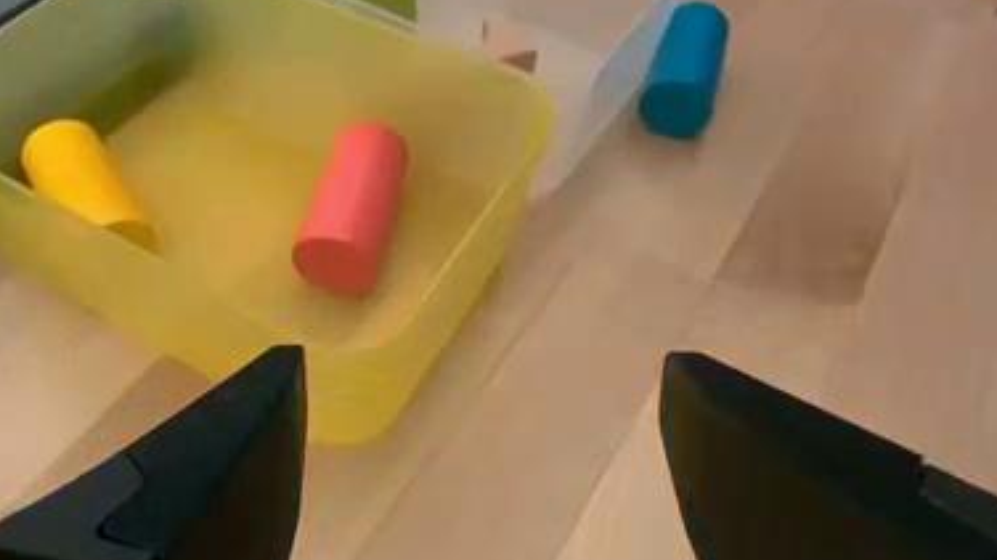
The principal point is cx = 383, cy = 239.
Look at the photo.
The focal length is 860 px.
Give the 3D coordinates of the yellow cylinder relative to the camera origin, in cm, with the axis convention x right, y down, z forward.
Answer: (-11.2, -2.7, 30.4)
